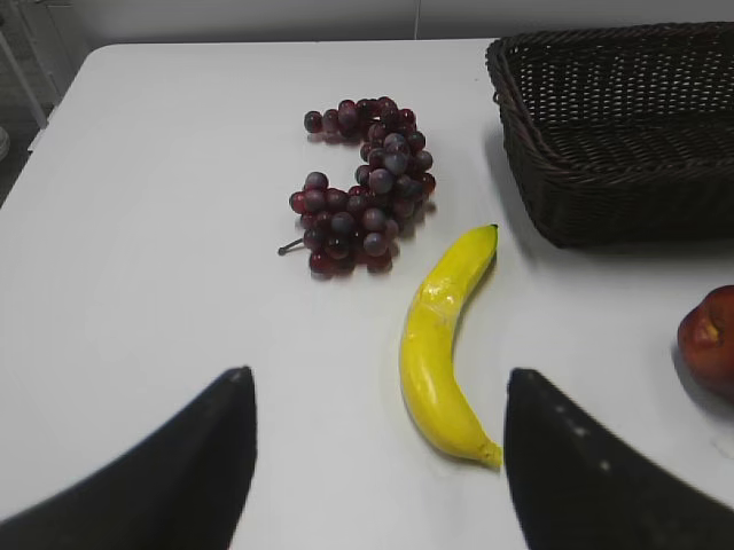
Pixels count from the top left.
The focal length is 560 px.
Prompt: How far across, left or right, is the banana from the jaws, in mm?
Response: My estimate is 48 millimeters to the right.

Prompt: How far does the red apple sit from the gripper fingertips, in mm?
Response: 310 millimeters from the fingertips.

Prompt: how far is the grape off the gripper centerline, left or right, in mm?
Response: Just about 8 millimeters to the left.

Prompt: How far does the arm still need to advance before the fingertips are even with the banana, in mm?
Response: Approx. 227 millimeters.

